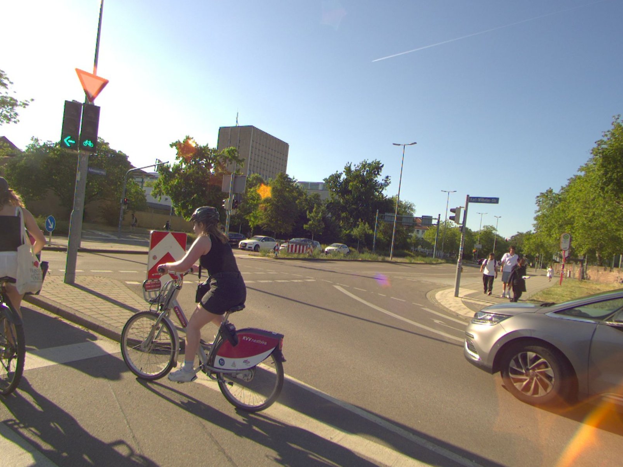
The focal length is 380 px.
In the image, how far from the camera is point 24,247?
3135 mm

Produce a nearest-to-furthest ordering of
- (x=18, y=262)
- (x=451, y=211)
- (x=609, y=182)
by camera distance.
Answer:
(x=18, y=262) → (x=451, y=211) → (x=609, y=182)

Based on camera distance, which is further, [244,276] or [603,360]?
[603,360]

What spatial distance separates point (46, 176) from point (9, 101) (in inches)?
1054

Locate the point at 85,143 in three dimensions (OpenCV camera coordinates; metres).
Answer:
(-3.96, -1.53, 6.73)

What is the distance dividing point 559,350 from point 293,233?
7375cm

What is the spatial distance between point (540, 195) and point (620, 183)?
43987 millimetres

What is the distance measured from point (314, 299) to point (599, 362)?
644cm

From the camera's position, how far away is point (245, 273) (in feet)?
11.2

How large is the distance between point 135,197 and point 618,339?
40.0 m

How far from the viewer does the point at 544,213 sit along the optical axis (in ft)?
191

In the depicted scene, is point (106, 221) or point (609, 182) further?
point (106, 221)

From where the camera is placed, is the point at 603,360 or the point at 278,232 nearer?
the point at 603,360

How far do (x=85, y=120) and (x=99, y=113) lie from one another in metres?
0.26

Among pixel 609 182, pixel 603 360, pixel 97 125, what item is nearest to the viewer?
pixel 603 360

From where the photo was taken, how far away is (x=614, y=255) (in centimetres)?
5561

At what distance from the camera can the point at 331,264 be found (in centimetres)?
2385

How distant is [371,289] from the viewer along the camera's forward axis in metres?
13.1

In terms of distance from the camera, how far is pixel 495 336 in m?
4.91

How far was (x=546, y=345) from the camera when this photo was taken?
4537 millimetres

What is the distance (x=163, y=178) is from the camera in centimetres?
4464

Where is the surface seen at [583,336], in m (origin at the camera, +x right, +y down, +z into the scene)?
(3.02, 1.11, 4.28)

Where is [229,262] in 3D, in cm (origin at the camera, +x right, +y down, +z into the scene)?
(-71, 24, 329)
